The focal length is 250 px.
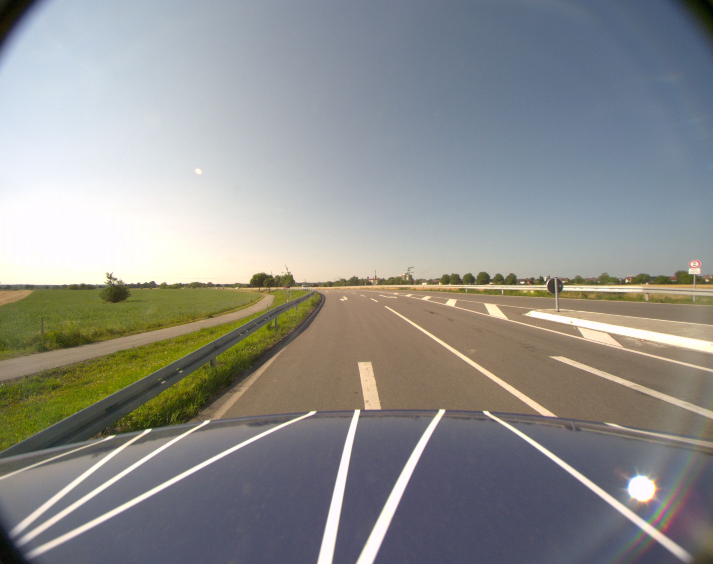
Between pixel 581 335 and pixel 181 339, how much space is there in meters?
15.2

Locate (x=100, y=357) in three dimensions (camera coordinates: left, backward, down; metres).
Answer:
(8.99, -8.75, 2.53)

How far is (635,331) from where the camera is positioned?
628 cm

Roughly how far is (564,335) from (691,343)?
2088mm

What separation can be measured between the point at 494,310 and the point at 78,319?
2980 cm

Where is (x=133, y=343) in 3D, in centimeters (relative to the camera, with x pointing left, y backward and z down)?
(1016, -1135, 267)

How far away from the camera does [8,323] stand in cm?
1843

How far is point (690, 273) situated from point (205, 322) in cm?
3771

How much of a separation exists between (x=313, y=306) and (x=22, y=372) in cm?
1103

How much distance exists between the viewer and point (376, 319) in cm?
1067

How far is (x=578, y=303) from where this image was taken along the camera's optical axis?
1327 centimetres

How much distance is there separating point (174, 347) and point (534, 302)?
728 inches

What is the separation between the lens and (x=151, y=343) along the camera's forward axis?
11173mm

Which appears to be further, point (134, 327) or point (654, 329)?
point (134, 327)

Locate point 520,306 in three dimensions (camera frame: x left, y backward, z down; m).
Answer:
(-8.58, -13.20, 1.12)

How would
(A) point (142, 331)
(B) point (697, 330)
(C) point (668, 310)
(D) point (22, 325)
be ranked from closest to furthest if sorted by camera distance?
(B) point (697, 330), (C) point (668, 310), (A) point (142, 331), (D) point (22, 325)

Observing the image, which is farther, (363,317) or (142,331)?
(142,331)

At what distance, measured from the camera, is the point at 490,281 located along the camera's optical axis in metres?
42.2

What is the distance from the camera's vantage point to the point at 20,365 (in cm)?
803

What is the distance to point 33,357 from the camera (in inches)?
356

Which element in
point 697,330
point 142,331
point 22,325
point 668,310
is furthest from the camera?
point 22,325

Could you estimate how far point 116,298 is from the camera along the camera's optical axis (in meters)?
53.6

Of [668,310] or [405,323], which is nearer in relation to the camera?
[405,323]
